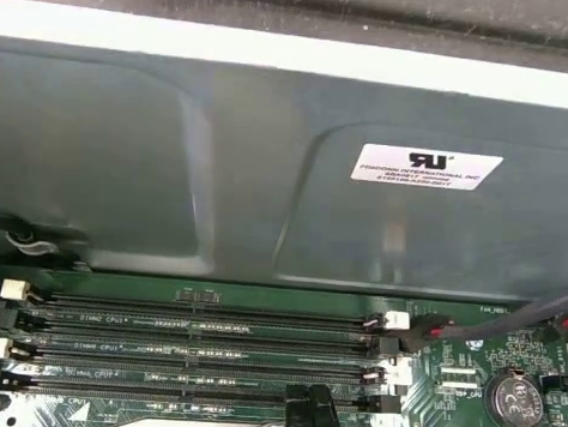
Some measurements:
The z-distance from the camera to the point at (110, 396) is 0.176 m.
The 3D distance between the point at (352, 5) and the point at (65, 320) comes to 0.167 m.
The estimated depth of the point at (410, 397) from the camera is 0.189 m.
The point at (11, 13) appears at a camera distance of 0.057 m.
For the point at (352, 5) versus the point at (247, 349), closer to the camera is the point at (352, 5).
